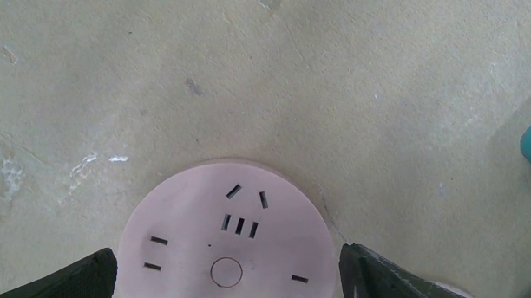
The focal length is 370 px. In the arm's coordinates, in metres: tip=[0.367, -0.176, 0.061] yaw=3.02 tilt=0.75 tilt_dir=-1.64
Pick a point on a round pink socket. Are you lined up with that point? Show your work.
Round pink socket: pixel (227, 252)
Going straight down, the gripper lands at: (236, 240)
Gap right in the image ≈ -0.004 m
Gap up in the image ≈ -0.006 m
Image right, in the arm's axes = (cos(yaw), sin(yaw)) = (cos(3.02), sin(3.02)) = (-0.993, 0.121)
Image up, in the arm's axes = (-sin(yaw), cos(yaw)) = (-0.121, -0.993)
Move = gap right · image right + gap up · image up = -0.004 · (-0.993, 0.121) + (-0.006) · (-0.121, -0.993) = (0.005, 0.005) m
New position = tip + move = (0.367, -0.176) + (0.005, 0.005) = (0.372, -0.171) m
Length of the move = √(0.005² + 0.005²) = 0.007 m
Lined up (within 0.02 m)? 0.007 < 0.02, so yes
